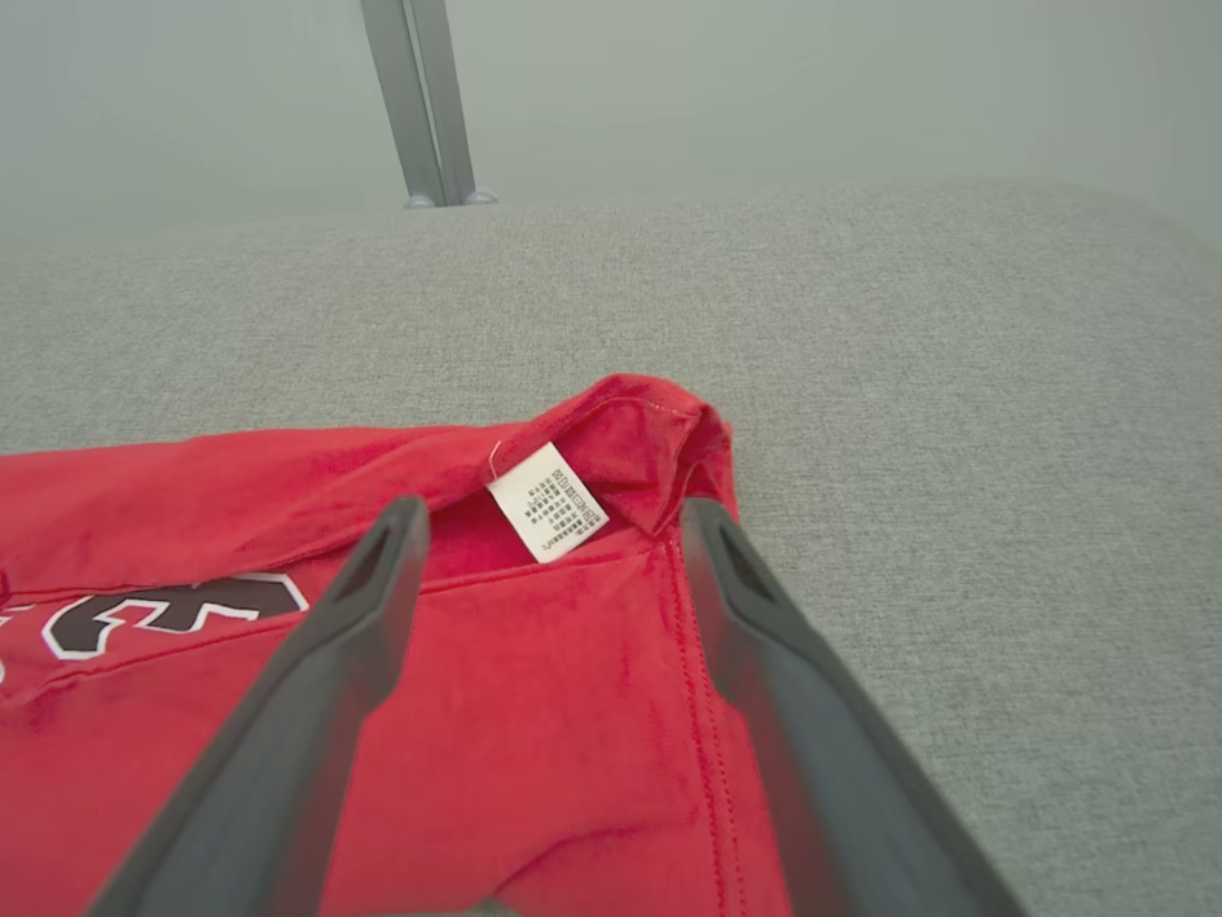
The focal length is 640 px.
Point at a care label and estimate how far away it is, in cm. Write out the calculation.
Pixel: (548, 500)
Opposite edges: (517, 463), (576, 546)
Span in the image = √((576 − 517)² + (546 − 463)²) = 102 px
Actual span ≈ 3.1 cm
Depth = focal length × actual span / span in the image = 640 × 3.1 / 102 = 19.5 cm
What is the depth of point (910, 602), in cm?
19.7
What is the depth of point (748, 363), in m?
0.270
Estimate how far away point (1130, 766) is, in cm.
16.4
